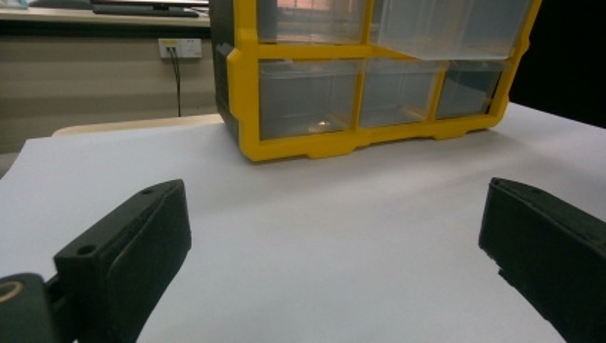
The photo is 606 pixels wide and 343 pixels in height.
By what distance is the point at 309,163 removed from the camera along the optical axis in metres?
0.34

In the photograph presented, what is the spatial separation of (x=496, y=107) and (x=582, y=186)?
0.531ft

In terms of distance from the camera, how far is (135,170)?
0.30 metres

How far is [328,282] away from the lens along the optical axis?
0.20m

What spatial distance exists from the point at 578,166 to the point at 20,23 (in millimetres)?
1866

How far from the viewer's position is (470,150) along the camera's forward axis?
0.40 m

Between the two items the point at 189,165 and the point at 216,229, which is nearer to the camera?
the point at 216,229

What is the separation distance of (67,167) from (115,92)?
1.47 meters

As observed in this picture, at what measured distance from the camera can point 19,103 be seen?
140.1 cm

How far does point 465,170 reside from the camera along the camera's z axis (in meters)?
0.35

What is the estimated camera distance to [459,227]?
0.26m

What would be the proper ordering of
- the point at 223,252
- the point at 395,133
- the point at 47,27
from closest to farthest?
the point at 223,252, the point at 395,133, the point at 47,27

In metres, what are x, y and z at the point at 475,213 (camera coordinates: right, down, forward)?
(0.154, 0.038, 0.277)

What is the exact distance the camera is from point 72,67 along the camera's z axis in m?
1.42

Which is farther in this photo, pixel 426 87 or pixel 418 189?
pixel 426 87

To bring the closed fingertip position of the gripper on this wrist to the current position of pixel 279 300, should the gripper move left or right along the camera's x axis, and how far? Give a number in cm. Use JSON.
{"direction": "left", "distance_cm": 2.4}

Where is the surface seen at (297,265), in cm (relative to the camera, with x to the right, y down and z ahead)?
(-0.4, 6.3, 21.1)

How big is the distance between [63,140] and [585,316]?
0.45 metres

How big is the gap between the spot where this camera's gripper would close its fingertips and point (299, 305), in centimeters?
10.0

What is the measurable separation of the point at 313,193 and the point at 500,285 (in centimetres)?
15.8

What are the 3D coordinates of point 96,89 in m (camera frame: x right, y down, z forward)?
(-1.004, -0.401, 1.495)

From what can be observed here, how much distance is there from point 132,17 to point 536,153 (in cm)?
159.0

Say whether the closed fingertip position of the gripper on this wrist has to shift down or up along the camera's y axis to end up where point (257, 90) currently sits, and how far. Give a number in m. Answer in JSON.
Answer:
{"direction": "up", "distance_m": 0.082}

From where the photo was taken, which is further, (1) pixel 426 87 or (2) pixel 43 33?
(2) pixel 43 33

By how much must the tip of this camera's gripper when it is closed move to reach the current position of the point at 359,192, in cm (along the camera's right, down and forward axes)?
(4.4, 1.2, 18.3)

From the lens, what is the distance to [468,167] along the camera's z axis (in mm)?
355

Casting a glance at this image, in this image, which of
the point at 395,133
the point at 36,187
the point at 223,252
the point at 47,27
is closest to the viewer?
the point at 223,252
